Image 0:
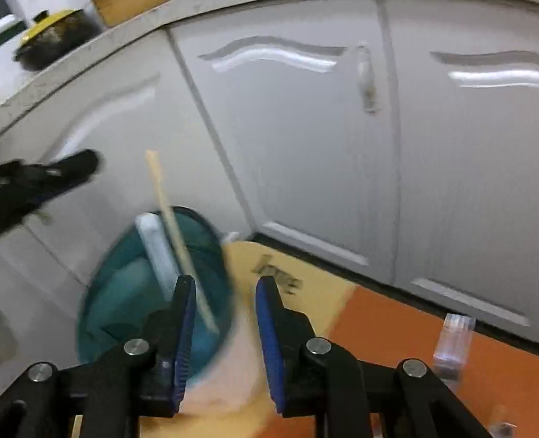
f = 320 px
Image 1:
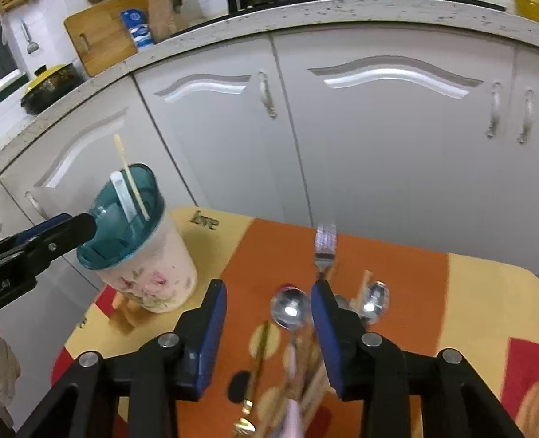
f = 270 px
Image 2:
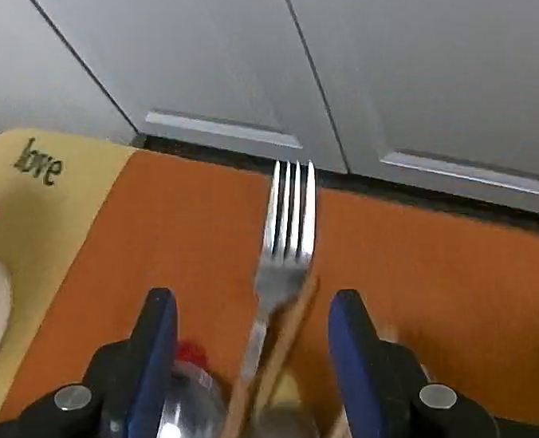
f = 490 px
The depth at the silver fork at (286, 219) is 22.0 cm.
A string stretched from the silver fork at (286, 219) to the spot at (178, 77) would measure 57.5 cm.
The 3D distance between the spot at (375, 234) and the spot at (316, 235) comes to 2.6 cm.
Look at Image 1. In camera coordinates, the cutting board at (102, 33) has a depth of 70.6 cm.
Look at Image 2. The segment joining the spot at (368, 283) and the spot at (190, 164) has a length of 11.8 cm.
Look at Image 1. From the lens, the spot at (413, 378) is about 6.4 cm away.
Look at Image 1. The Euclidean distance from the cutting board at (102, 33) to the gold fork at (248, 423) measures 118.6 cm.
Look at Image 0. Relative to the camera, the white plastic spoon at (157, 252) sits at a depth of 21.3 cm.
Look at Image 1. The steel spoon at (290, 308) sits 26.0 cm from the camera.
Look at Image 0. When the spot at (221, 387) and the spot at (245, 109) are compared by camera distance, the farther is the spot at (245, 109).
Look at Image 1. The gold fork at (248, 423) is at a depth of 20.0 cm.
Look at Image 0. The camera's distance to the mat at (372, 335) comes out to 25.7 cm.
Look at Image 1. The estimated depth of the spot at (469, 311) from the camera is 21.6 cm.
